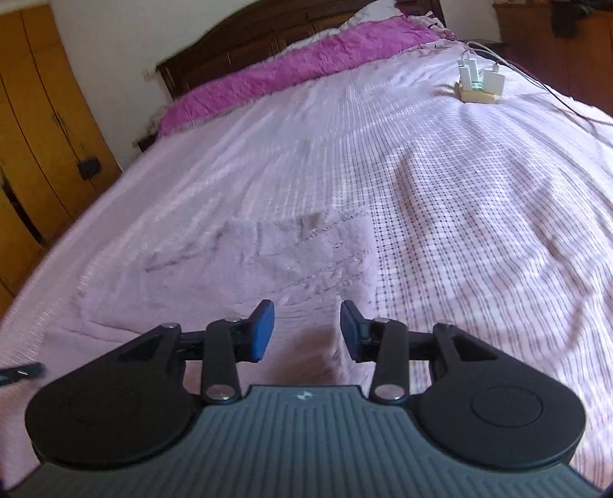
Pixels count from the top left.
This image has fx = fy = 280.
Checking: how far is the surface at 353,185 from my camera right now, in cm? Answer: Close to 36.9 cm.
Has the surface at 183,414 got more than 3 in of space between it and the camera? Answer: Nope
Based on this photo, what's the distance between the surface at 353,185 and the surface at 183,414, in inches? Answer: I'd say 13.8 in.
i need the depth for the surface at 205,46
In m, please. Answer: I'd say 1.666 m.
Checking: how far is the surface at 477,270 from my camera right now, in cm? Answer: 20.4 cm.
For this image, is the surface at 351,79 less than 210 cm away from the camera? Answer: Yep
